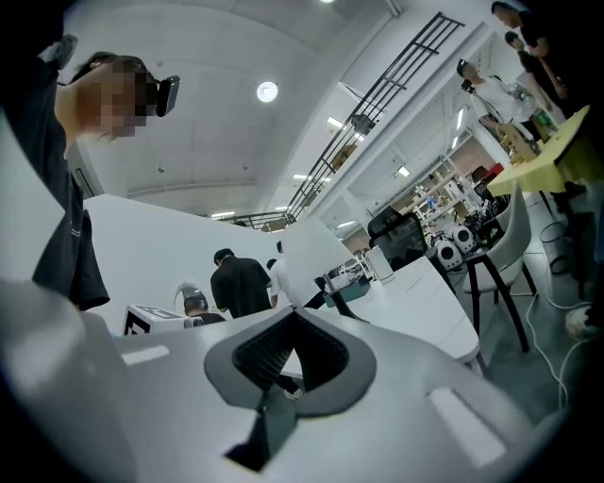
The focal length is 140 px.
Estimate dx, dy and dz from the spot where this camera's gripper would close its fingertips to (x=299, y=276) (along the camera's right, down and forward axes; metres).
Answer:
(0.008, 0.046, 0.252)

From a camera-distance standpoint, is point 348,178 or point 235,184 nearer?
point 348,178

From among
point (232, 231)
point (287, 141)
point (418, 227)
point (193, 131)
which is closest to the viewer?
point (418, 227)

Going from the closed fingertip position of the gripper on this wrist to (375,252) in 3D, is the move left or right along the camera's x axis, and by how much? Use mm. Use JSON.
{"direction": "right", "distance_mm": 386}

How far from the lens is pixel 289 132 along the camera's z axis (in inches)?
154.90

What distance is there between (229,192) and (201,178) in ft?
3.762

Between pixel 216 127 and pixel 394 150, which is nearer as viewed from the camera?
pixel 394 150

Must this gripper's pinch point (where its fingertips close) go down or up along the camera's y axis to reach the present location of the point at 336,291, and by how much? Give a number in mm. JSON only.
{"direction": "down", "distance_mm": 103}

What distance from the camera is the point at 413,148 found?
102.53 inches

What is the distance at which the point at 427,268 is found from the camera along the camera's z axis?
1.494 feet

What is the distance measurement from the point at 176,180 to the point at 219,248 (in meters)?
3.803

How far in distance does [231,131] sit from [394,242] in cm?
472.4

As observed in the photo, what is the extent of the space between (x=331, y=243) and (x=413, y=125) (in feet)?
11.392

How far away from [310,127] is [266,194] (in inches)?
120.53

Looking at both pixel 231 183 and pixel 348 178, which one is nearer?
pixel 348 178

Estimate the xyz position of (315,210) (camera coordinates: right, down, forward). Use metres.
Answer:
(0.484, -0.818, 4.159)

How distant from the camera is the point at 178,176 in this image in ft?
11.881

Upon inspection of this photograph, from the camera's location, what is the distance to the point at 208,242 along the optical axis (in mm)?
2073

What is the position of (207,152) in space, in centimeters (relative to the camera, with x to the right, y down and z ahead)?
(-278.8, -261.0, 349.5)

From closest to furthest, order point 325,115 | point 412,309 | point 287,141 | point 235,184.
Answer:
point 412,309 < point 325,115 < point 287,141 < point 235,184

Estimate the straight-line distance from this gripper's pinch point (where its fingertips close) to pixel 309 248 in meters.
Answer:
0.262

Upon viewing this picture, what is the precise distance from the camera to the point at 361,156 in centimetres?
272.6

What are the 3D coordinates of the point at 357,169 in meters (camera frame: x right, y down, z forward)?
(1.306, -1.561, 2.909)

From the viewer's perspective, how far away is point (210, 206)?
195.22 inches

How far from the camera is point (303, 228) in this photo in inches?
15.55

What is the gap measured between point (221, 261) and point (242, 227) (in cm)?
149.0

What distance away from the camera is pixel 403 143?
2.379 m
